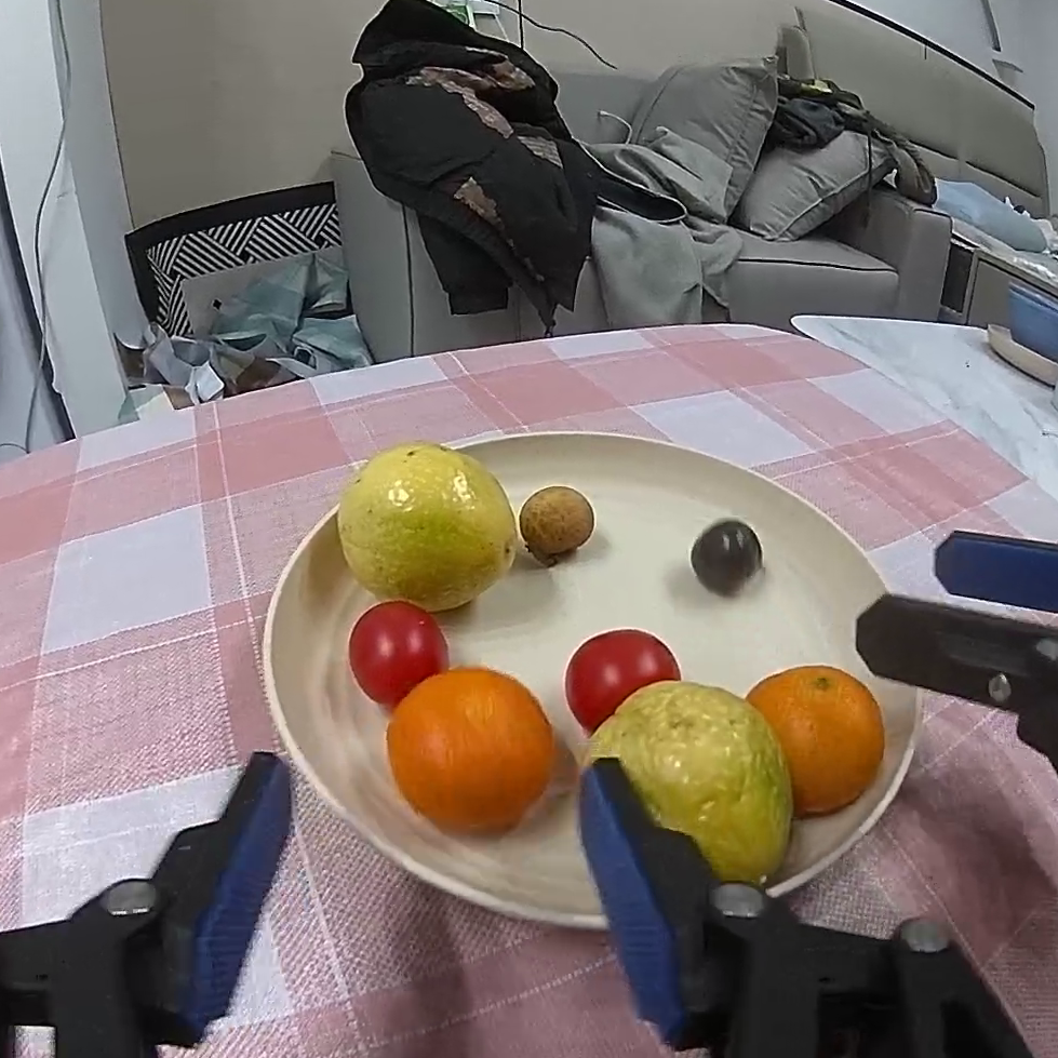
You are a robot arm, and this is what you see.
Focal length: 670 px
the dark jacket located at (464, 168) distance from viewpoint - 0.794 meters.
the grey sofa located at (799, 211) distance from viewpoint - 1.200 meters.
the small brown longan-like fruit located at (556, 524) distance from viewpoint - 0.226 meters.
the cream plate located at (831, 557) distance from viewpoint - 0.204 meters.
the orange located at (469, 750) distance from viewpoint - 0.143 meters.
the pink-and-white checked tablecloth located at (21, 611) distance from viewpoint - 0.239 meters.
